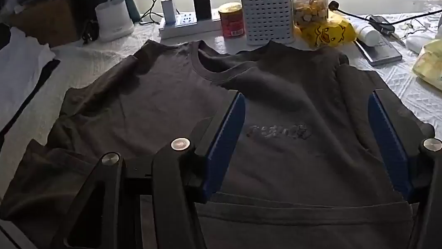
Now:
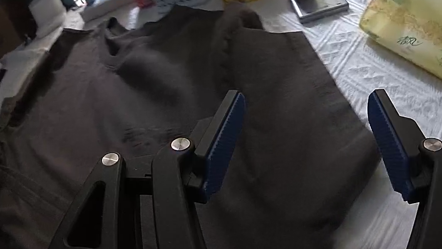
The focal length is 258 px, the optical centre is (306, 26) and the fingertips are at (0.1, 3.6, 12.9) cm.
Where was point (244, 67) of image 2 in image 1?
[351, 91]
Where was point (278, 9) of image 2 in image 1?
[353, 54]
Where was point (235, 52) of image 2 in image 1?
[341, 80]
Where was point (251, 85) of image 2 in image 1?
[356, 100]
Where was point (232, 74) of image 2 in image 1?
[343, 95]
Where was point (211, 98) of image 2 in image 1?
[329, 107]
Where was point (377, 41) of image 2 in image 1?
[423, 79]
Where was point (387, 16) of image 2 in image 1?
[430, 64]
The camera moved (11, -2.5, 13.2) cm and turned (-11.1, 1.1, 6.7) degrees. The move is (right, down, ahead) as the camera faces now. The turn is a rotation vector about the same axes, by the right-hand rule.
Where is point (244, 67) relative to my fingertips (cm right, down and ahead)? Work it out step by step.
Same point in image 1: (351, 91)
Lens distortion: small
Without the rotation = (351, 91) rotated by (11.1, -1.1, -6.7) degrees = (349, 35)
Disparity in x = 349 - 244 = 105 px
Pixels from centre = 349 - 306 = 43 px
Depth = (focal length * move right - pixels from centre * move ahead) / disparity = (258 * 11 - 43 * 13.2) / 105 = (2838 - 567.6) / 105 = 2270.4 / 105 = 21.6 cm
Right of the camera ~ -5.4 cm
Down from the camera ~ 3.5 cm
Offset = (right, down, depth) - fingertips = (-5.4, 3.5, 21.6) - (0.1, 3.6, 12.9) = (-5.5, -0.1, 8.7) cm
Between the fingers? no
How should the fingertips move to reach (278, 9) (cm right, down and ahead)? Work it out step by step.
Same point in image 1: (353, 54)
Lens distortion: small
Without the rotation = (353, 54) rotated by (11.1, -1.1, -6.7) degrees = (348, -1)
Disparity in x = 348 - 278 = 70 px
Pixels from centre = 348 - 306 = 42 px
Depth = (focal length * move right - pixels from centre * move ahead) / disparity = (258 * 11 - 42 * 13.2) / 70 = (2838 - 554.4) / 70 = 2283.6 / 70 = 32.6 cm
Right of the camera = (x - centre x) * depth / focal length = (278 - 306) * 32.6 / 258 = -3.5 cm
Down from the camera = (y - centre y) * depth / focal length = (9 - 26) * 32.6 / 258 = -2.1 cm
Offset = (right, down, depth) - fingertips = (-3.5, -2.1, 32.6) - (0.1, 3.6, 12.9) = (-3.6, -5.7, 19.7) cm
Between the fingers? no
